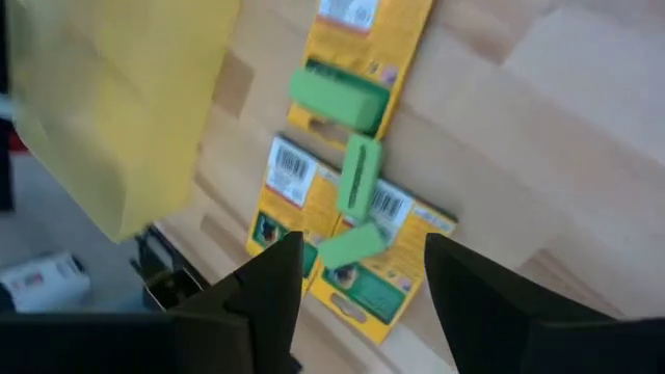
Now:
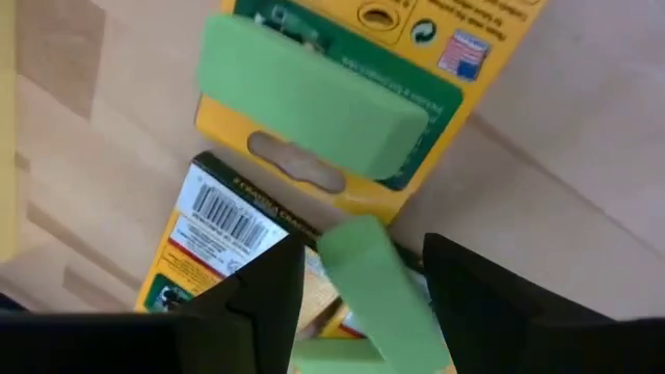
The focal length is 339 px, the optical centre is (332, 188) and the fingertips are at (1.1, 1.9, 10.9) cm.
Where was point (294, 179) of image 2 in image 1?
[324, 138]
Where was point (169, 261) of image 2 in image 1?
[265, 199]
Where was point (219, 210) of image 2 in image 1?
[287, 158]
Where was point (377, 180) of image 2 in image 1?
[362, 133]
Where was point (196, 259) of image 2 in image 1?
[277, 193]
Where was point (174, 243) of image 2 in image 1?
[267, 186]
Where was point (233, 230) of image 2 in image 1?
[294, 169]
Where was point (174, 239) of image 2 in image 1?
[267, 184]
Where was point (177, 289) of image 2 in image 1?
[268, 220]
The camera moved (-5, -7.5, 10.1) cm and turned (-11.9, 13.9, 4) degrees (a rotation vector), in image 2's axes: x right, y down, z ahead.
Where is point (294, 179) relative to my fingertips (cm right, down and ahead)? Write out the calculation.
In image 1: (324, 138)
Lens distortion: small
Corrected for the turn = (324, 138) rotated by (11.9, -13.9, -4) degrees = (230, 63)
Parallax in y = 63 - 179 = -116 px
Pixels from centre = 63 - 188 = -125 px
Depth = (focal length * move down - pixels from centre * move ahead) / parallax = (339 * (-7.5) - (-125) * 10.1) / (-116) = (-2542.5 - (-1262.5)) / (-116) = -1280 / (-116) = 11.0 cm
Right of the camera = (x - centre x) * depth / focal length = (294 - 332) * 11.0 / 339 = -1.2 cm
Down from the camera = (y - centre y) * depth / focal length = (179 - 188) * 11.0 / 339 = -0.3 cm
Offset = (right, down, depth) - fingertips = (-1.2, -0.3, 11.0) - (1.1, 1.9, 10.9) = (-2.3, -2.2, 0.1) cm
Between the fingers? no
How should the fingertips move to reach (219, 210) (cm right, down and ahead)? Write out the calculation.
In image 1: (287, 158)
Lens distortion: small
Corrected for the turn = (287, 158) rotated by (11.9, -13.9, -4) degrees = (190, 86)
Parallax in y = 86 - 210 = -124 px
Pixels from centre = 86 - 188 = -102 px
Depth = (focal length * move down - pixels from centre * move ahead) / parallax = (339 * (-7.5) - (-102) * 10.1) / (-124) = (-2542.5 - (-1030.2)) / (-124) = -1512.3 / (-124) = 12.2 cm
Right of the camera = (x - centre x) * depth / focal length = (219 - 332) * 12.2 / 339 = -4.1 cm
Down from the camera = (y - centre y) * depth / focal length = (210 - 188) * 12.2 / 339 = 0.8 cm
Offset = (right, down, depth) - fingertips = (-4.1, 0.8, 12.2) - (1.1, 1.9, 10.9) = (-5.2, -1.1, 1.3) cm
Between the fingers? no
